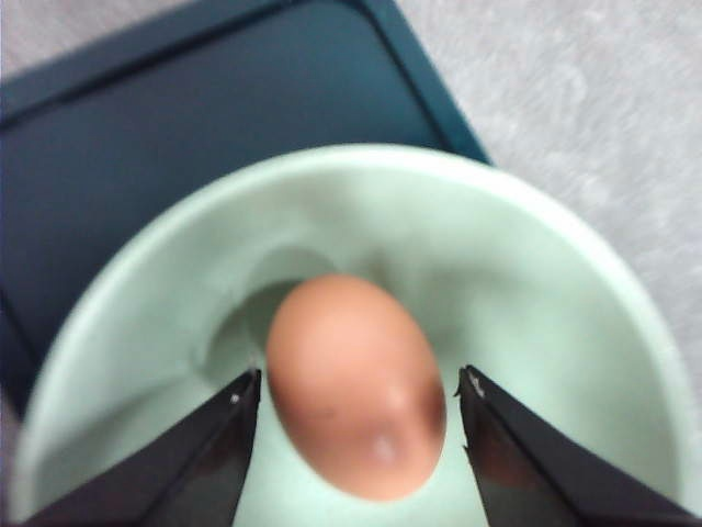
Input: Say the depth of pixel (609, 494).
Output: 7.4 cm
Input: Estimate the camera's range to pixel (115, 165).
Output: 16.1 cm
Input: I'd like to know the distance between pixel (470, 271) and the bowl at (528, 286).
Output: 1.7 cm
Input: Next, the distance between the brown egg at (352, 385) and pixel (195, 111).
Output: 11.1 cm
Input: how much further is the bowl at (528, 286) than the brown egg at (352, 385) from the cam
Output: 2.6 cm
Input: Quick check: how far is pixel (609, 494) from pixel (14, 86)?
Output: 19.1 cm
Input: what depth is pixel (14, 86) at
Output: 15.7 cm
